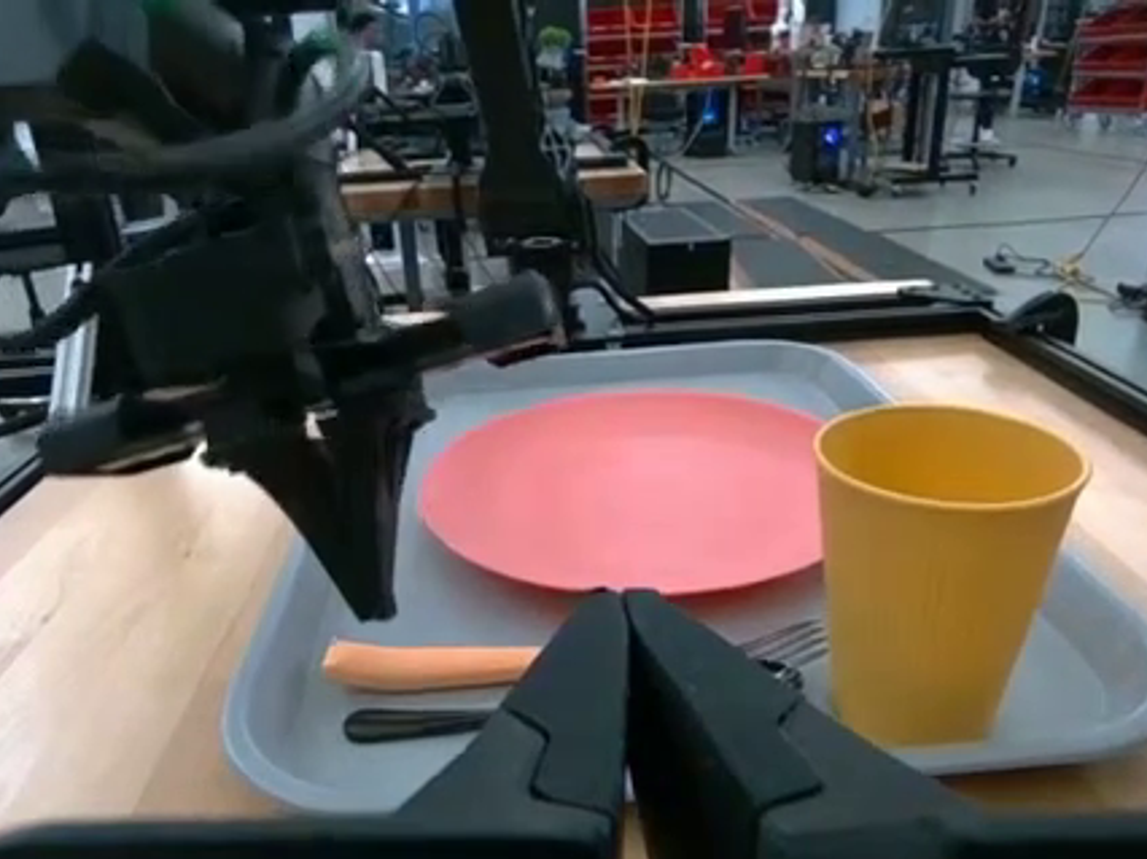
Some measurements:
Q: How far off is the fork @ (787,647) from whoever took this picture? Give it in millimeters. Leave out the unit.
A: 368
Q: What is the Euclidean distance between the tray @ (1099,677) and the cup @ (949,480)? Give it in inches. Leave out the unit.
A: 4.1
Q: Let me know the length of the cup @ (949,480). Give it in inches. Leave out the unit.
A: 4.6
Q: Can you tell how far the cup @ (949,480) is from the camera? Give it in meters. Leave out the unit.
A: 0.313
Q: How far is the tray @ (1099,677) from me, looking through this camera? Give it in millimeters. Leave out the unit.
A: 332
